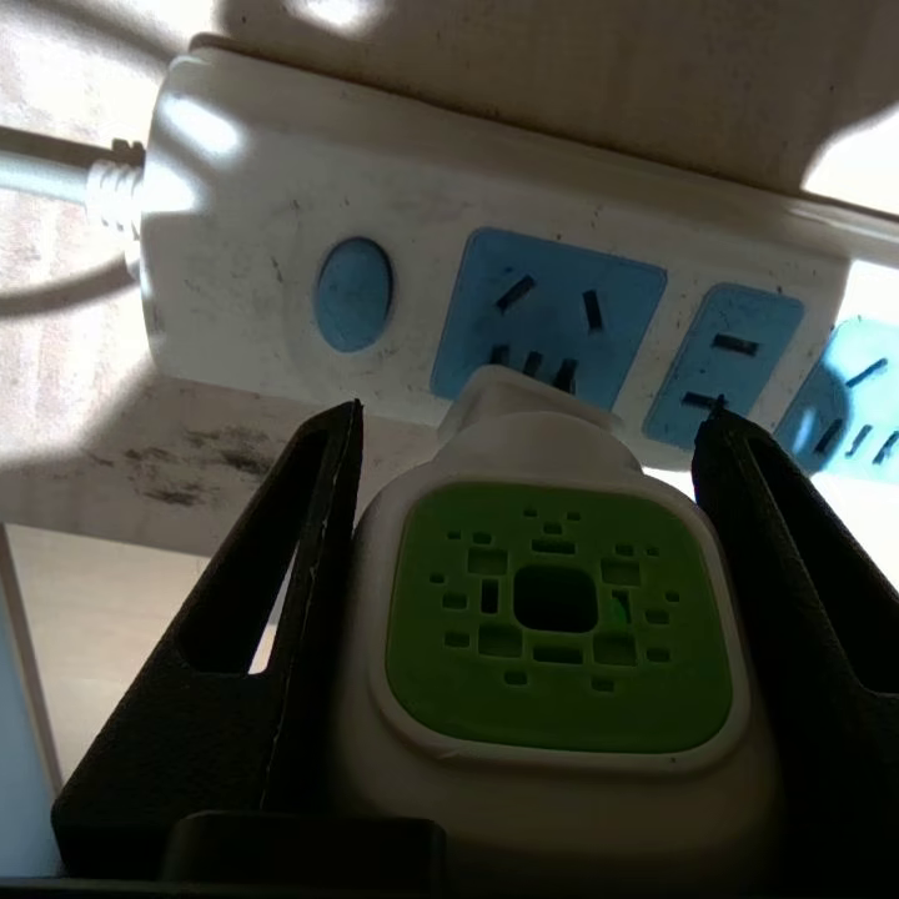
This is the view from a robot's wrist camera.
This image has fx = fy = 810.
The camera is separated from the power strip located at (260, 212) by 13.8 centimetres.
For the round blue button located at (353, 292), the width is 1.4 centimetres.
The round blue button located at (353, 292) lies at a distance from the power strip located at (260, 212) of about 2.1 centimetres.
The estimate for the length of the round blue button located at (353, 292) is 2.1 centimetres.
